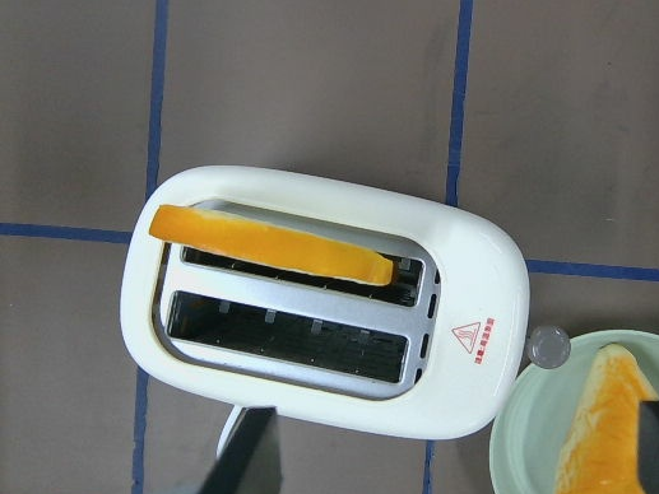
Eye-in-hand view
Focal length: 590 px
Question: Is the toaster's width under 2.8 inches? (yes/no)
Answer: No

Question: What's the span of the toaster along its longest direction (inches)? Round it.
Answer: I'd say 9 inches.

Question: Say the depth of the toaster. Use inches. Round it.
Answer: 12 inches, roughly.

